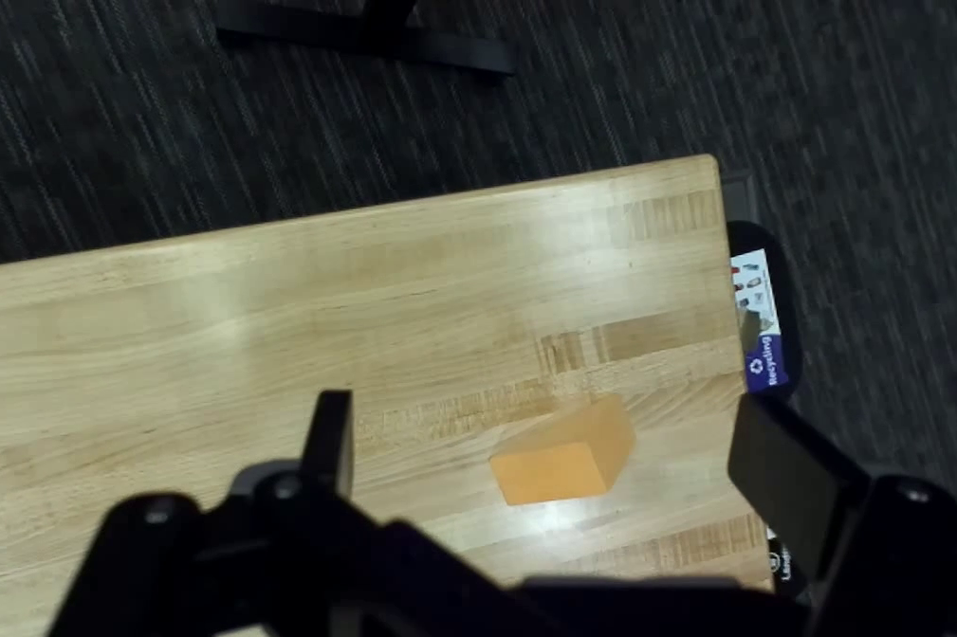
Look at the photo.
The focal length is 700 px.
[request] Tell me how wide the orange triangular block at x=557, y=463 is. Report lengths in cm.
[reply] About 5.9 cm, judging by the image.
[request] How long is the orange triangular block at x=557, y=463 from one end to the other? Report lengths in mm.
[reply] I make the orange triangular block at x=557, y=463 about 101 mm.
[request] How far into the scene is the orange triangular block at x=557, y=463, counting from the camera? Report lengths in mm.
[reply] 456 mm.
